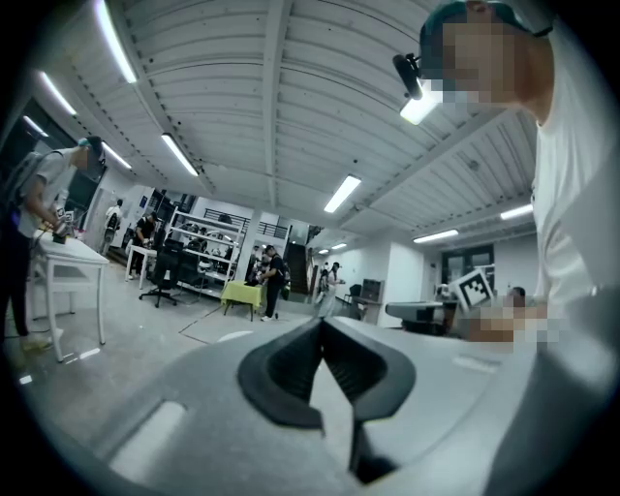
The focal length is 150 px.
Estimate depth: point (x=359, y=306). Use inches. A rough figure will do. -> Maybe 142in.
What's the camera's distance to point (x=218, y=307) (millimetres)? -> The depth is 2638mm.
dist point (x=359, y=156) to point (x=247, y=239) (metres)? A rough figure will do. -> Best guess: 3.31m.
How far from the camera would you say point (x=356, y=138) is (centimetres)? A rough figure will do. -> Approximately 163cm.
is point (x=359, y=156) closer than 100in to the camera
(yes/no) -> yes
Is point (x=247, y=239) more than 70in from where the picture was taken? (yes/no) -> yes
